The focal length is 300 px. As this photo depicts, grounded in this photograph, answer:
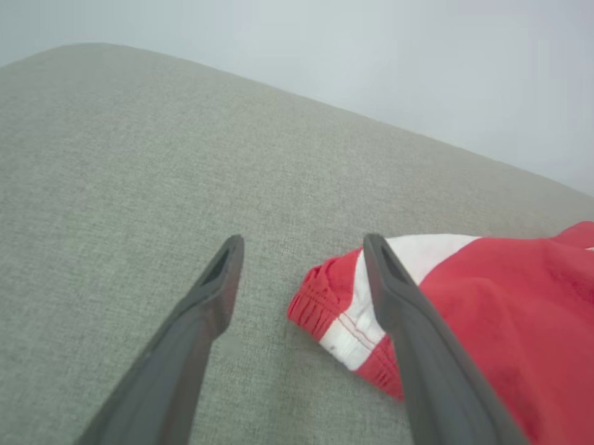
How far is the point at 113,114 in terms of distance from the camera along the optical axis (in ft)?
0.813

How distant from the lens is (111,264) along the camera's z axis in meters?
0.159

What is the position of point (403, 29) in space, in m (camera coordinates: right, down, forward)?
(0.168, -0.306, 0.478)

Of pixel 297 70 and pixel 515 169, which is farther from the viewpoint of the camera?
pixel 297 70

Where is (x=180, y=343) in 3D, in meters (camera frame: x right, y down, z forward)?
(-0.027, 0.028, 0.068)

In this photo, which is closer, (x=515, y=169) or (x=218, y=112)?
(x=218, y=112)

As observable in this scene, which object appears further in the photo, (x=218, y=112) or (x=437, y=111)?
(x=437, y=111)

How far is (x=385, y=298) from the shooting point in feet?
0.270

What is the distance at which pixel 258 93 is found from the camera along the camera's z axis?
34.7 centimetres

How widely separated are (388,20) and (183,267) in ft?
1.645

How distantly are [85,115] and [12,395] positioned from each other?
0.674 ft

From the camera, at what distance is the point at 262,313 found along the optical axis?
0.531ft

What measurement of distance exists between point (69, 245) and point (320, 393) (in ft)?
0.504

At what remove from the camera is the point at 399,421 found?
14.3cm

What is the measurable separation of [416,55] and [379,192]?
0.371 meters

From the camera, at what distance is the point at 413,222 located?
241 millimetres

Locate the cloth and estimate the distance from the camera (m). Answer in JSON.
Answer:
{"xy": [554, 322], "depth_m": 0.163}

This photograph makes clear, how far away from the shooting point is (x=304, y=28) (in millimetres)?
488
